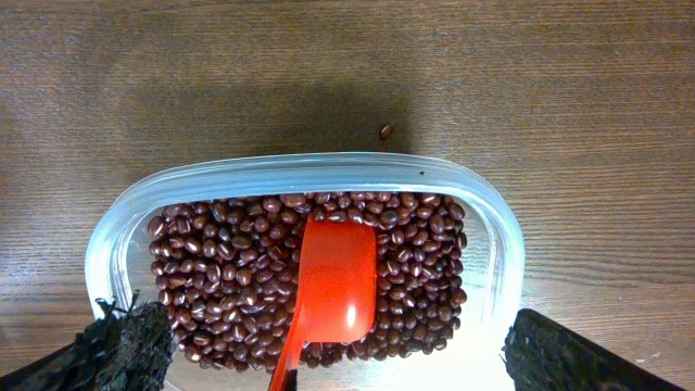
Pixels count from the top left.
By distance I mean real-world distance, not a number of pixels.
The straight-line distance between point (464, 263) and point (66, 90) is 23.4 cm.
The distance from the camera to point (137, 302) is 14.0 cm.
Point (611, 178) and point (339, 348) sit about 18.2 cm from each other.
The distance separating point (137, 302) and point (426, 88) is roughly 16.4 cm.
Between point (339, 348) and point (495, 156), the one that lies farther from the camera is point (495, 156).
